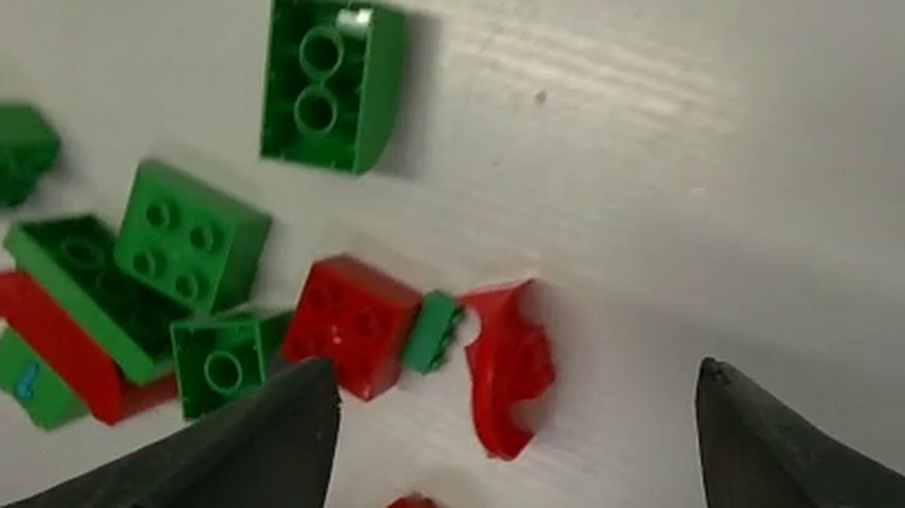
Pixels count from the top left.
Were this image turned on its side counterclockwise, would the thin red lego at (x=12, y=296) be shown above or below the green lego at (x=338, y=47)?
Below
To make the green lego at (x=338, y=47)'s bounding box enclose the green brick at (x=67, y=254) as well, do you extend it on the right or left side?
Left
If the photo is revealed on screen with an upward wipe, which of the green brick at (x=67, y=254) or the green lego at (x=338, y=47) shows up first?
The green brick
In image coordinates where y increases downward, which object has the bigger y value: the green brick at (x=67, y=254) or the green lego at (x=338, y=47)?
The green brick
If I draw an arrow from the gripper to the thin red lego at (x=12, y=296), does it point left or right?
Left
